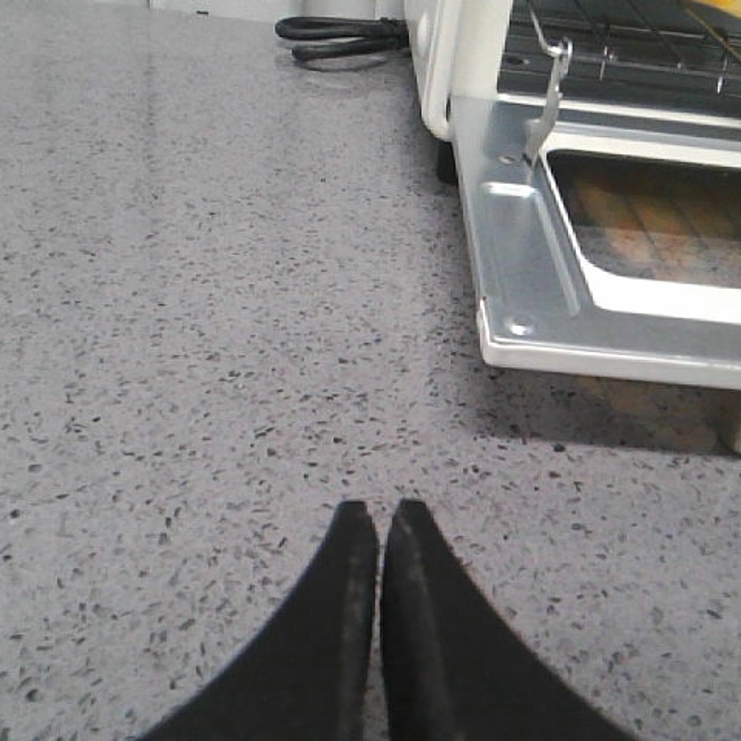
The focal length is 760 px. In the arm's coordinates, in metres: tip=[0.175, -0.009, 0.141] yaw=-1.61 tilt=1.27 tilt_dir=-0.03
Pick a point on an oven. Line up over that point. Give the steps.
Oven: at (667, 158)
Going straight down, the gripper lands at: (379, 697)
Error right in the picture: about 0.115 m
Error up in the picture: about 0.216 m
Picture right, in the arm's axes = (cos(yaw), sin(yaw)) = (cos(-1.61), sin(-1.61)) = (-0.039, -0.999)
Picture up, in the arm's axes = (-sin(yaw), cos(yaw)) = (0.999, -0.039)
Move = error right * picture right + error up * picture up = 0.115 * (-0.039, -0.999) + 0.216 * (0.999, -0.039) = (0.211, -0.123) m
New position = tip + move = (0.175, -0.009) + (0.211, -0.123) = (0.386, -0.132) m
Distance to move = sqrt(0.211^2 + (-0.123)^2) = 0.244 m
Lined up to begin with (within 0.02 m)? 0.244 >= 0.02, so no
